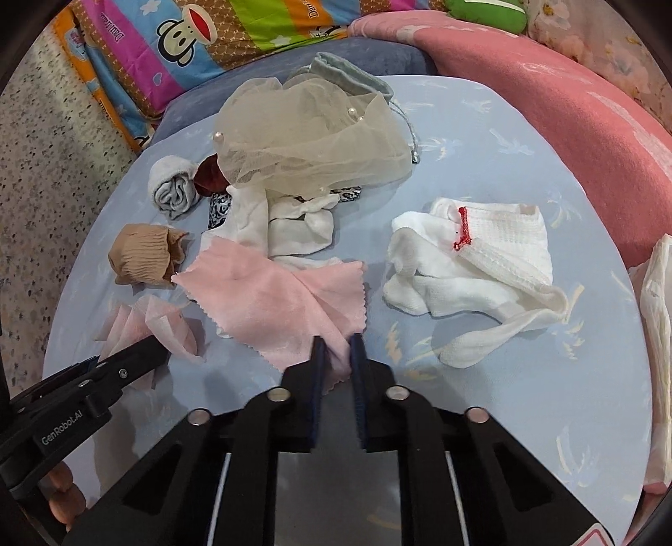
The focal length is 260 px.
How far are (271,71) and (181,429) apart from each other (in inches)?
27.76

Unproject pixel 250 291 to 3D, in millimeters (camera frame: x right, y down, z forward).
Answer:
(-42, 4, 121)

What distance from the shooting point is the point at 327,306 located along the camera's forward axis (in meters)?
0.122

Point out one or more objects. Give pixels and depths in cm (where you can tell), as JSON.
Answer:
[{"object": "white plastic bag", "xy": [660, 336]}, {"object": "pink zigzag-edged cloth", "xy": [285, 294], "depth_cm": 12.1}]

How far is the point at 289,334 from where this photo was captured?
0.385 feet

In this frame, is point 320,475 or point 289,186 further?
point 289,186

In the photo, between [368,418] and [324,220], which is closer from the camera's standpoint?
[368,418]

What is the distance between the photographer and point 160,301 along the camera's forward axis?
125mm

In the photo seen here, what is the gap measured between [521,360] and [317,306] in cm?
10.8

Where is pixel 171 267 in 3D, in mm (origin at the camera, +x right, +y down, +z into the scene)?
(-124, -12, 166)

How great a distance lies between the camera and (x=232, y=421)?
2.75 inches

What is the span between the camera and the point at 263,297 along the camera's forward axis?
0.119 m

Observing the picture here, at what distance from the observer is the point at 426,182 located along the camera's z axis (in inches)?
6.74

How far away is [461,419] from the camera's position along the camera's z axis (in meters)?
0.065

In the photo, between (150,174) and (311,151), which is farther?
(150,174)

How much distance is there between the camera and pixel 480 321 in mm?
120

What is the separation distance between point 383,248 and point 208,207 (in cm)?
15.8

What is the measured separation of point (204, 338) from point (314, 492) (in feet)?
0.358
